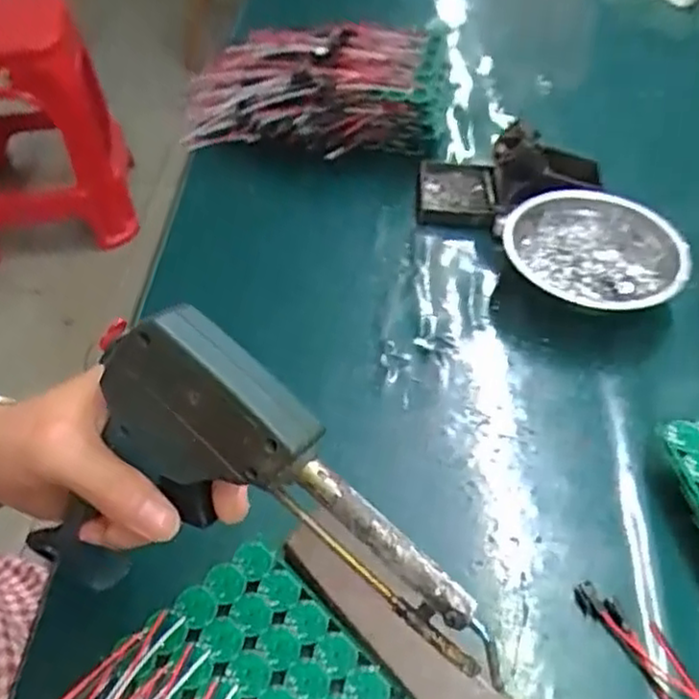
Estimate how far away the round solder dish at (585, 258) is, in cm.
52.1
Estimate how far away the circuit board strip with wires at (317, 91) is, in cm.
66.5
